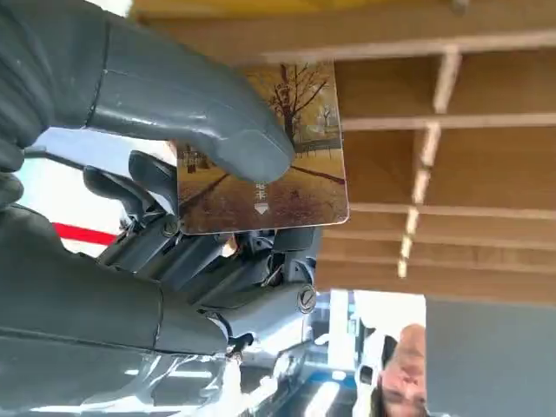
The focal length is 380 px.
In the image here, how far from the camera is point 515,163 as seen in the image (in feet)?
0.532

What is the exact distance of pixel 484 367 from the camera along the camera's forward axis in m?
0.331

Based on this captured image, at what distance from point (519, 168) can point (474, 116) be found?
6.0cm

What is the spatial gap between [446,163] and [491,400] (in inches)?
10.37

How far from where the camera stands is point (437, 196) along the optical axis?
0.543ft

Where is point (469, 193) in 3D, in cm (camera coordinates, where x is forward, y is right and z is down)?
(16.3, 8.4, -0.7)

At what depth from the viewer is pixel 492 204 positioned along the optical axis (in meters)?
0.159

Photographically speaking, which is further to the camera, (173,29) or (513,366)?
(513,366)

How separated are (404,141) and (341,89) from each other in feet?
0.183

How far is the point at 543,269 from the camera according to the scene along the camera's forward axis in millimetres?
194

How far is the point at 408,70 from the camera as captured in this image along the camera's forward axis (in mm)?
134

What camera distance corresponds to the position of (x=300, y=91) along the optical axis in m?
0.128

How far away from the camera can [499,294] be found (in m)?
0.214

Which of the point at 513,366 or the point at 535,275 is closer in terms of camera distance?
the point at 535,275

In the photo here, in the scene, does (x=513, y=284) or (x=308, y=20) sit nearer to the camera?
(x=308, y=20)

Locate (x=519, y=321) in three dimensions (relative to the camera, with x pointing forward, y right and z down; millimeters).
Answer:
(338, 221, 104)

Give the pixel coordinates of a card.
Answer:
(306, 193)
